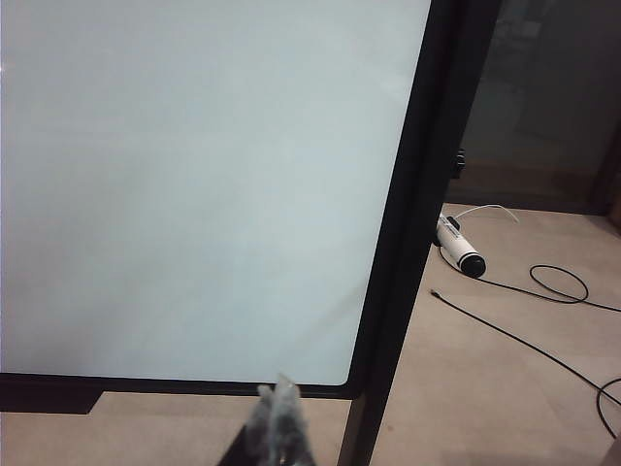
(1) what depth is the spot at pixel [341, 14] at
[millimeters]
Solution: 258 millimeters
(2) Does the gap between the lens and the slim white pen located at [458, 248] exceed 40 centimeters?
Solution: no
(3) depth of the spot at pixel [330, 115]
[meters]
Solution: 0.28 meters
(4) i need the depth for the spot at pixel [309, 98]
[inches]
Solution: 11 inches
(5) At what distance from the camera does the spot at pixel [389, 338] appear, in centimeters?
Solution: 36 centimeters
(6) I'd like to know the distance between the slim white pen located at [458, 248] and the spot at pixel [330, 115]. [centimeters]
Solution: 12 centimeters
